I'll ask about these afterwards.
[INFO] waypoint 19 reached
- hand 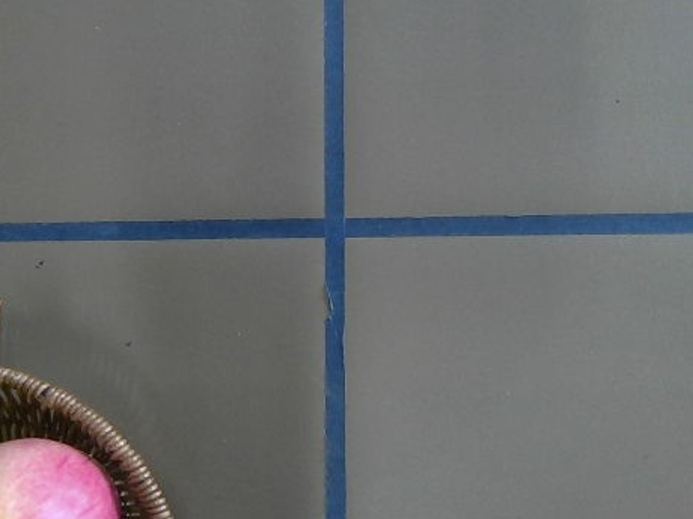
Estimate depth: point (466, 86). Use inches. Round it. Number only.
14
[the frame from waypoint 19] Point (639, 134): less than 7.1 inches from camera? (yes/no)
no
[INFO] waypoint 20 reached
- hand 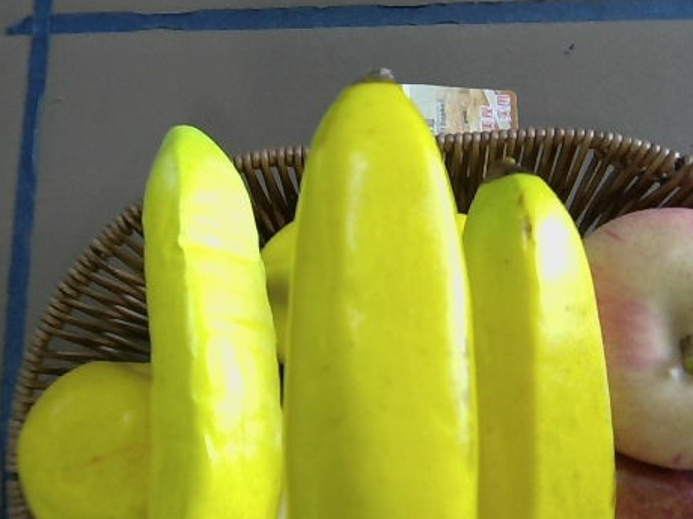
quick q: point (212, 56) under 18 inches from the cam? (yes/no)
yes
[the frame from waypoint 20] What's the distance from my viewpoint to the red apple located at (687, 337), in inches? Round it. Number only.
8
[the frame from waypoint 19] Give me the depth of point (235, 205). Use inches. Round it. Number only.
14
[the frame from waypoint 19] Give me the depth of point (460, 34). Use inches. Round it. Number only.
14
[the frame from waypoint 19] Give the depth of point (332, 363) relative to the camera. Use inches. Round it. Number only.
14
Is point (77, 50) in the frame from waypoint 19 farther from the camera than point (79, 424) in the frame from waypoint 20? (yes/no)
yes
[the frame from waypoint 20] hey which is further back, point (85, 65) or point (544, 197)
point (85, 65)
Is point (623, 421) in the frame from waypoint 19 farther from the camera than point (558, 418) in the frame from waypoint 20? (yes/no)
yes
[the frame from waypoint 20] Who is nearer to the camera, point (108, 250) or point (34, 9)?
point (108, 250)
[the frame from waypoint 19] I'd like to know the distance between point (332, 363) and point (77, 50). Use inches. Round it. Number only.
9
